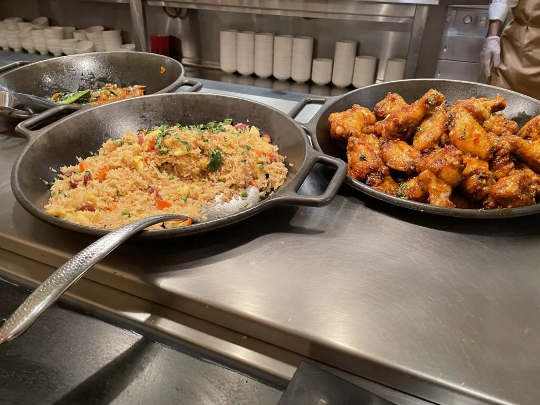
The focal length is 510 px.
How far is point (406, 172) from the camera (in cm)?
66.7
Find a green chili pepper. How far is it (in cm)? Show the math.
Location: (72, 96)
Edge pixels: (56, 102), (89, 91)
Apparent size = √((89 - 56)² + (102 - 91)²) = 35 px
Physical size ≈ 6.1 cm
Distance = focal length × physical size / apparent size = 510 × 6.1 / 35 = 88.9 cm
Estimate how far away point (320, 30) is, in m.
1.309
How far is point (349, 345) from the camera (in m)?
0.500
